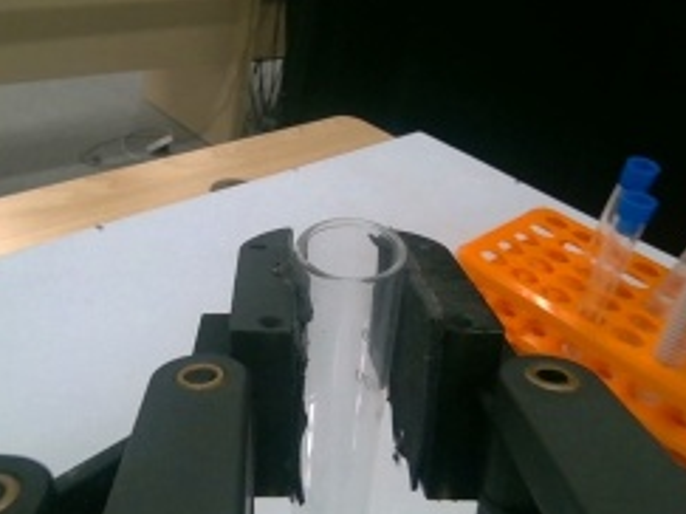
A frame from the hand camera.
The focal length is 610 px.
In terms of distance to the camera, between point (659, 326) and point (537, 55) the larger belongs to point (537, 55).
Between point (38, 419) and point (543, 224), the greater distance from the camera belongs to point (543, 224).
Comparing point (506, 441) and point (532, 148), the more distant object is point (532, 148).
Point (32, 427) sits 279 mm from the camera.
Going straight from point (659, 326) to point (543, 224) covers 112 mm.
